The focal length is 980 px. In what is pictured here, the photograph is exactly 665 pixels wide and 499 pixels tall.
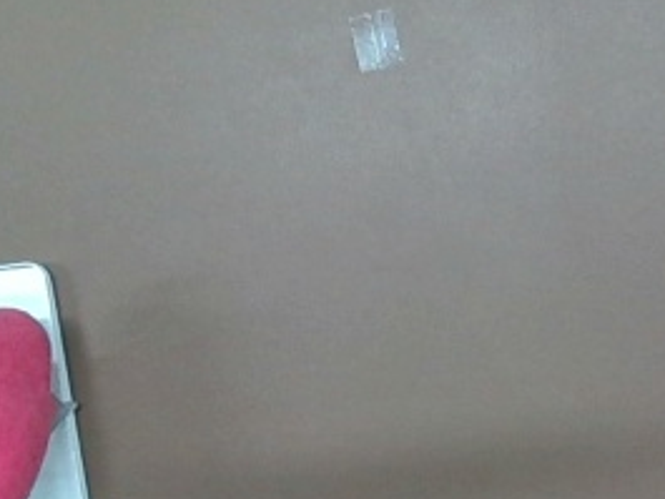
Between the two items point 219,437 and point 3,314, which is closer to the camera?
point 3,314

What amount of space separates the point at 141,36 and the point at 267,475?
0.258 metres

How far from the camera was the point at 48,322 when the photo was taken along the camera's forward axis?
22.92 inches

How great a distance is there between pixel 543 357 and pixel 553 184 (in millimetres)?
98

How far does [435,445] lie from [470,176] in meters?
0.155

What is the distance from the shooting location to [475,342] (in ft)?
1.810

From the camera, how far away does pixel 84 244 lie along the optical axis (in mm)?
585

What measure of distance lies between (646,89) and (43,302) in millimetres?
361

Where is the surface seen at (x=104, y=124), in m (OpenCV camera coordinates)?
(-0.126, -0.068, 0.582)

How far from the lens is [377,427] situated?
0.560 m

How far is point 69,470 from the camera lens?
583 mm

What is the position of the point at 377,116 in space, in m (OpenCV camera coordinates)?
(0.027, -0.073, 0.559)

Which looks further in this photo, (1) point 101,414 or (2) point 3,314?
(1) point 101,414

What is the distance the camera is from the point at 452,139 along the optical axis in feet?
1.813

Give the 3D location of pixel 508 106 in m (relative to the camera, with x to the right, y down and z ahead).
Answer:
(0.098, -0.079, 0.548)

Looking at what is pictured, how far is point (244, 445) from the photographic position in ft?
1.877

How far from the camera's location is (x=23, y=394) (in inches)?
20.53

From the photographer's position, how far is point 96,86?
582 millimetres

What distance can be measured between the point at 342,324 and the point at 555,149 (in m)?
0.156

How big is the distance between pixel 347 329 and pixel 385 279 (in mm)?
36
